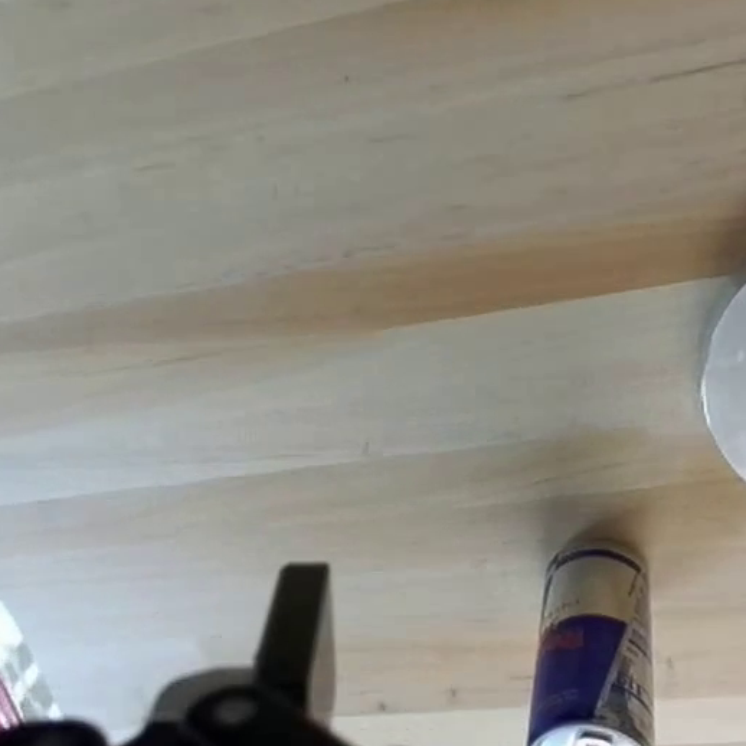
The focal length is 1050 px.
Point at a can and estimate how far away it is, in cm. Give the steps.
Pixel: (595, 706)
Opposite edges: (535, 679), (651, 679)
Apparent size = 651 − 535 = 116 px
Actual size ≈ 4.9 cm
Distance = focal length × actual size ÷ apparent size = 1050 × 4.9 ÷ 116 = 44.4 cm
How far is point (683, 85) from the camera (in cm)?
41.4
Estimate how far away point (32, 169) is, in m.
0.479
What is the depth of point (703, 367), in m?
0.467
